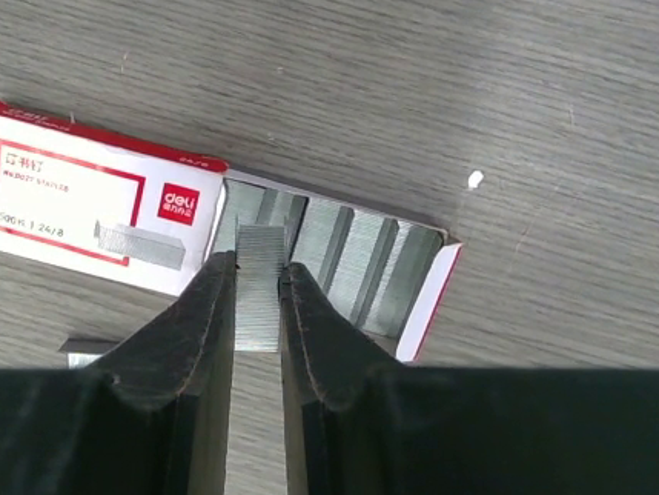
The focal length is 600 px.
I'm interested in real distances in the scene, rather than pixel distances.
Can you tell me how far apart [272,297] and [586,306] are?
0.094 m

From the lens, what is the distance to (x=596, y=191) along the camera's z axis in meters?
0.171

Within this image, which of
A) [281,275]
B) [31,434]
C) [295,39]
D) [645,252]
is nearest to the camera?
[31,434]

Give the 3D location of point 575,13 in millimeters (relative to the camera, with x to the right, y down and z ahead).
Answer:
(62, -60, 155)

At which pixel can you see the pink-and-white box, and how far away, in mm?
[82,203], 159 mm

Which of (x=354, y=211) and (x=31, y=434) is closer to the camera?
(x=31, y=434)

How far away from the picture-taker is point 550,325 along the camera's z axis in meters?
0.185

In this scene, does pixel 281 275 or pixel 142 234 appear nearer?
pixel 281 275

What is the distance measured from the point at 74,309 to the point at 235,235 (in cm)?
6.1

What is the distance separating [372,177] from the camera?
16.9 centimetres

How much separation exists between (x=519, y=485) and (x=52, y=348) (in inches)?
7.30

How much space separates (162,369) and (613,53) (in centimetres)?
14.1

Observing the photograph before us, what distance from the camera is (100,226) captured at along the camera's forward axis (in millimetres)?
161

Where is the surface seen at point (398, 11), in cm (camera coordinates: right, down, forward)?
(1.8, -6.1, 15.4)

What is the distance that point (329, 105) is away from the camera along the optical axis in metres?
0.162

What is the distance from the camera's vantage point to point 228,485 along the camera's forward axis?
0.674 feet

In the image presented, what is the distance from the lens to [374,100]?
0.162 metres

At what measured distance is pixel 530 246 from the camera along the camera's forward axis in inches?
6.96
